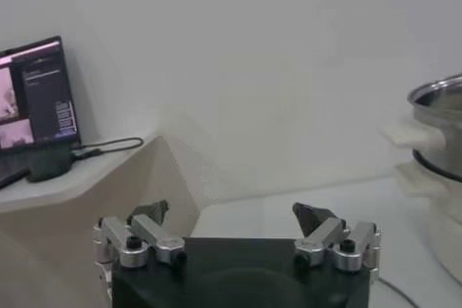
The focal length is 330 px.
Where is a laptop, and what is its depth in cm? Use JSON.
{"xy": [8, 99], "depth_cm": 76.1}
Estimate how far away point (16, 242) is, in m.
0.891
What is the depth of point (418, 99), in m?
0.420
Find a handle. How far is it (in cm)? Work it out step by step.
Location: (420, 185)
Edge pixels: (410, 196), (428, 172)
Apparent size = sqrt((428 - 410)**2 + (196 - 172)**2) = 30 px
True size ~ 3.4 cm
Distance from the camera = focal length * true size / apparent size = 330 * 3.4 / 30 = 37.4 cm
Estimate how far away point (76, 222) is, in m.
0.846
